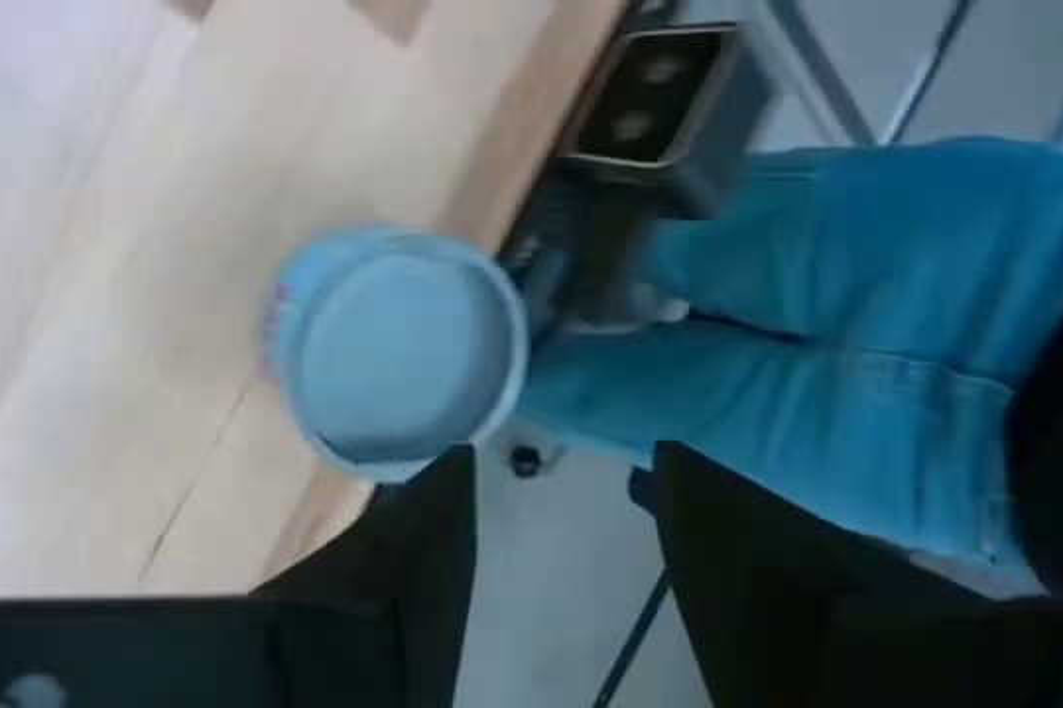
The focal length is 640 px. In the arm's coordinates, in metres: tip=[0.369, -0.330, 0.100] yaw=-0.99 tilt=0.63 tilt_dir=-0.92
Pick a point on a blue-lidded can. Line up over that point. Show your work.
Blue-lidded can: pixel (396, 354)
Spot straight below the gripper: (392, 372)
Offset right in the image ≈ 0.001 m
Offset up in the image ≈ 0.004 m
Image right, in the arm's axes = (cos(yaw), sin(yaw)) = (cos(-0.99), sin(-0.99)) = (0.549, -0.836)
Image up, in the arm's axes = (-sin(yaw), cos(yaw)) = (0.836, 0.549)
Move = offset right * image right + offset up * image up = 0.001 * (0.549, -0.836) + 0.004 * (0.836, 0.549) = (0.004, 0.001) m
Target = tip + move = (0.369, -0.330) + (0.004, 0.001) = (0.373, -0.329) m
Length of the move = sqrt(0.004^2 + 0.001^2) = 0.004 m
Lined up before moving (within 0.02 m)? 0.004 < 0.02, so yes
